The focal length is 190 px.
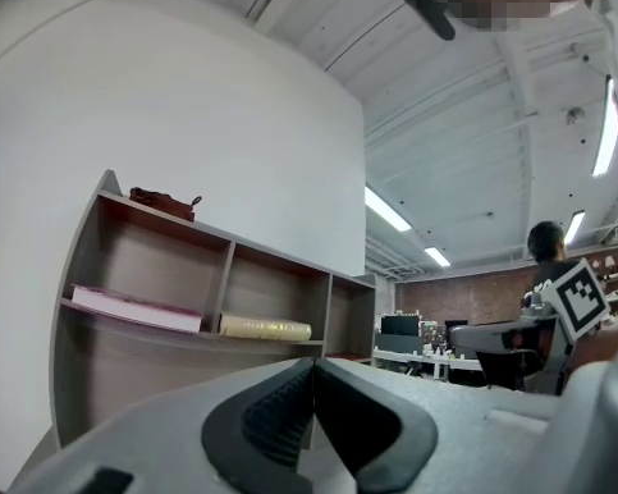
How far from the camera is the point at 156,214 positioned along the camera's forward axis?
1.081 feet

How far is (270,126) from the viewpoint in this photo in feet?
2.479

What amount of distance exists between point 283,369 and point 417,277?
5.863 metres

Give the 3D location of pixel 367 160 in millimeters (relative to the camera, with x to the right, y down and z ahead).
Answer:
(678, -1019, 2128)

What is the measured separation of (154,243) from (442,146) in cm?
248.5

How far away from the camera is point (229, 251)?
1.351ft

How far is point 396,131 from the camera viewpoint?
1709 millimetres

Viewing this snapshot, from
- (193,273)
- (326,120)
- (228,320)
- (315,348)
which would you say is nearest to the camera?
(228,320)

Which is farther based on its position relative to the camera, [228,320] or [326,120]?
[326,120]

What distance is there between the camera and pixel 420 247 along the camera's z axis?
3790mm

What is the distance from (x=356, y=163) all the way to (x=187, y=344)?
1.203 m

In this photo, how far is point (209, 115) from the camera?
23.03 inches

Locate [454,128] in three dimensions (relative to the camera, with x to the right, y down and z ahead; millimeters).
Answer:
(1421, -1210, 1496)

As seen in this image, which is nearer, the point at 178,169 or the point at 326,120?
the point at 178,169

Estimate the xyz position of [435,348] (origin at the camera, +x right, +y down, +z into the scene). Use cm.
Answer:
(170.4, 133.6, 208.1)

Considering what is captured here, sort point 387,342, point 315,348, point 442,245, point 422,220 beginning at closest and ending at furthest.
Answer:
1. point 315,348
2. point 387,342
3. point 422,220
4. point 442,245

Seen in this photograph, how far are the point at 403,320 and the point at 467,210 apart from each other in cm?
203.1

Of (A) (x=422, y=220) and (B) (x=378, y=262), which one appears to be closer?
(A) (x=422, y=220)

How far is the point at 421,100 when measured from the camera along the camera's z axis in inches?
53.22

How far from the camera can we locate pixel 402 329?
8.145 feet

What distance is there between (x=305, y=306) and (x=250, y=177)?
1.585 ft

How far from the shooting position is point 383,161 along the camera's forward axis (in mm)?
2104

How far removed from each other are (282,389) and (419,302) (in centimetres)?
603.8
